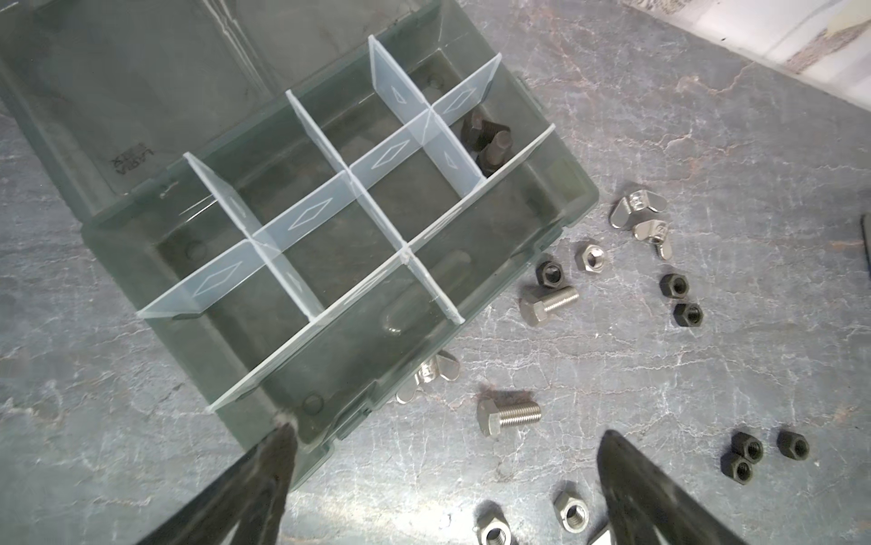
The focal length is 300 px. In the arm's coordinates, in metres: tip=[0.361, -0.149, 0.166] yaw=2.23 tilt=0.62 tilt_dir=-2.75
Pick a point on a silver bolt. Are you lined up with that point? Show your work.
Silver bolt: at (524, 413)
Going straight down, the gripper lands at: (411, 371)
Error right in the picture ≈ 0.095 m
Error up in the picture ≈ -0.039 m
Picture right, in the arm's axes = (cos(yaw), sin(yaw)) = (cos(2.23), sin(2.23)) = (-0.612, 0.790)
Picture up, in the arm's axes = (-sin(yaw), cos(yaw)) = (-0.790, -0.612)
Move = error right × picture right + error up × picture up = 0.095 × (-0.612, 0.790) + (-0.039) × (-0.790, -0.612) = (-0.027, 0.099) m
New position = tip + move = (0.361, -0.149) + (-0.027, 0.099) = (0.334, -0.050) m
Distance to move = √((-0.027)² + 0.099²) = 0.103 m
Lined up (within 0.02 m)? 0.103 ≥ 0.02, so no
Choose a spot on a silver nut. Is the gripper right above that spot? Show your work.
Silver nut: at (573, 513)
Going straight down, the gripper lands at: (411, 371)
Error right in the picture ≈ 0.141 m
Error up in the picture ≈ -0.120 m
Picture right, in the arm's axes = (cos(yaw), sin(yaw)) = (cos(2.23), sin(2.23)) = (-0.612, 0.790)
Picture up, in the arm's axes = (-sin(yaw), cos(yaw)) = (-0.790, -0.612)
Move = error right × picture right + error up × picture up = 0.141 × (-0.612, 0.790) + (-0.120) × (-0.790, -0.612) = (0.009, 0.185) m
New position = tip + move = (0.361, -0.149) + (0.009, 0.185) = (0.370, 0.036) m
Distance to move = √(0.009² + 0.185²) = 0.185 m
Lined up (within 0.02 m)? 0.185 ≥ 0.02, so no
